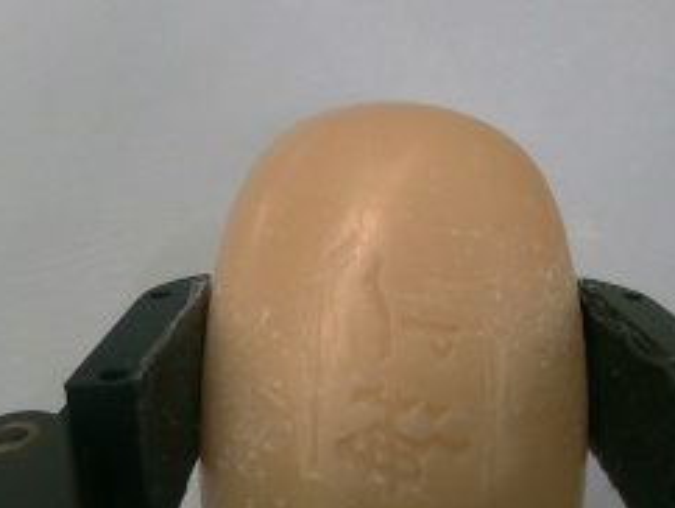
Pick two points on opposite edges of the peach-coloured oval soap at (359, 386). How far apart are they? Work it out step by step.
Physical size ≈ 5.8 cm
Opposite edges: (205, 386), (584, 386)
Size in the image = 584 - 205 = 379 px
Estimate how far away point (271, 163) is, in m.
0.10
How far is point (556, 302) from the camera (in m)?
0.09
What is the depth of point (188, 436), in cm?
8.9
